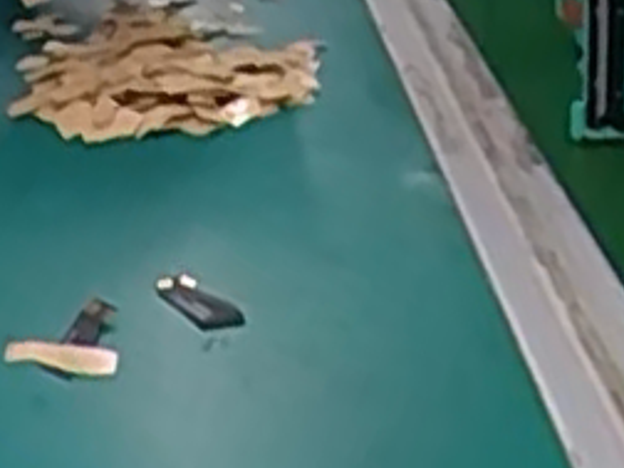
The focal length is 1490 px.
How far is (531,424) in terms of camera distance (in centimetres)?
39.4

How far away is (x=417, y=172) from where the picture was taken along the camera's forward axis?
0.54 m

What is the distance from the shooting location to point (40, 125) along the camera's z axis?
0.61 m

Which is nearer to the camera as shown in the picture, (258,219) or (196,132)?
(258,219)

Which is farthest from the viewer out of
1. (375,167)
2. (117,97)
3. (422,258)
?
(117,97)

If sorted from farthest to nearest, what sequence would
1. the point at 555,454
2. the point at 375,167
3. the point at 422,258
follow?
1. the point at 375,167
2. the point at 422,258
3. the point at 555,454

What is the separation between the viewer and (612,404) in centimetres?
39.9

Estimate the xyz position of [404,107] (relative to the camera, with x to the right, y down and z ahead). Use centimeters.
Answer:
(3.8, -5.1, 60.8)

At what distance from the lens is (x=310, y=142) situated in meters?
0.57

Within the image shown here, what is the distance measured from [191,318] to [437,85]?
8.21 inches

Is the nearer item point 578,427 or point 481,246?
point 578,427

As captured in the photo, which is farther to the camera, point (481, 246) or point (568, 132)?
point (568, 132)

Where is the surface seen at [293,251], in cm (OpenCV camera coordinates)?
(-0.6, 0.6, 50.0)

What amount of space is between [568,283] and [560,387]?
5.2 cm

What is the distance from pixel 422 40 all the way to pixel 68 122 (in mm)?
168

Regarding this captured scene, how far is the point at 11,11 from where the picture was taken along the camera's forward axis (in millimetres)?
729

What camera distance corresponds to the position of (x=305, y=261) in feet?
1.62

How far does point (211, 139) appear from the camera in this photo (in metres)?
0.57

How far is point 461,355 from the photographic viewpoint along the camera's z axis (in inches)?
16.97

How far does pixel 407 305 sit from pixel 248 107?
6.51 inches

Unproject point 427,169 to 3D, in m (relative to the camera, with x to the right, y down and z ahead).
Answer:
(0.041, -0.023, 0.541)

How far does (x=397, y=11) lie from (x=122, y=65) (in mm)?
148

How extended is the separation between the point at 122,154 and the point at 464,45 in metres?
0.16
